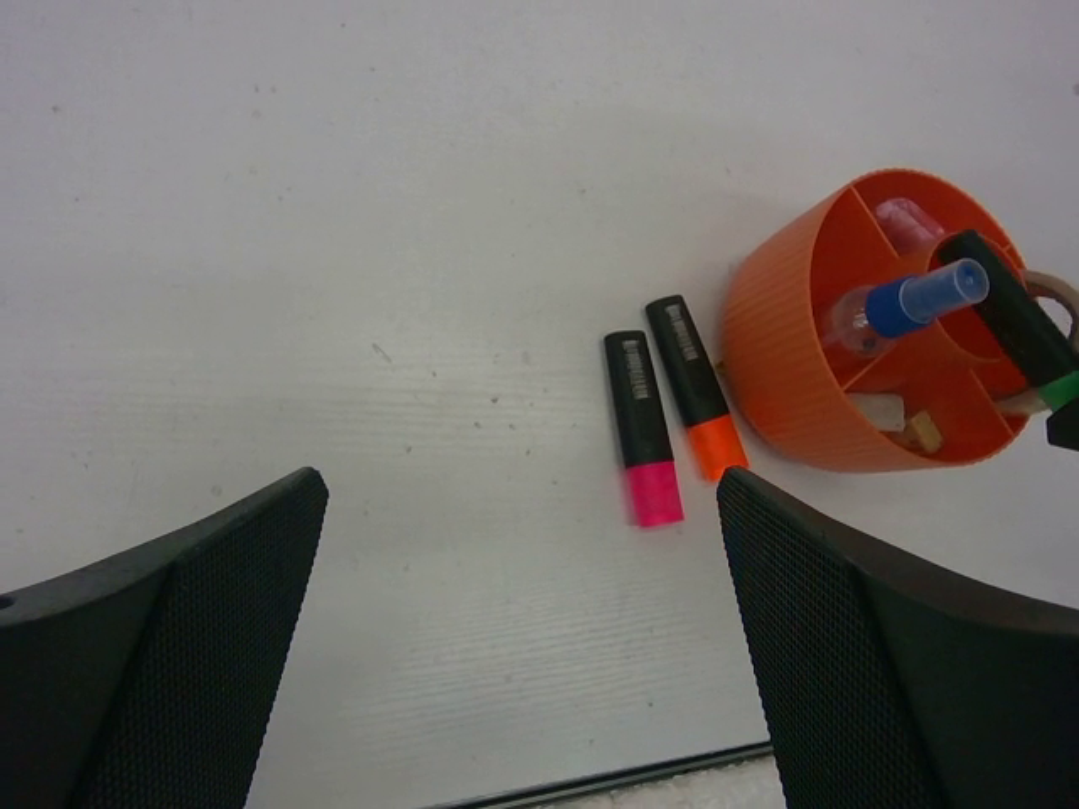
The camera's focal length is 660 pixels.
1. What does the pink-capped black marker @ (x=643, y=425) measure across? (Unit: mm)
Approx. 27 millimetres.
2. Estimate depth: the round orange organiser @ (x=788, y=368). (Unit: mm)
Approx. 311 millimetres.
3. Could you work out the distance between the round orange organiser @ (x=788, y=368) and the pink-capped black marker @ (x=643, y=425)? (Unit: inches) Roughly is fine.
Approx. 3 inches.
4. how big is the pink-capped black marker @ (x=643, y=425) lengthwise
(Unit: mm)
Approx. 104 millimetres.
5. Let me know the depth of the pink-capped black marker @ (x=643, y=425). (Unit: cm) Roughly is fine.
Approx. 34 centimetres.
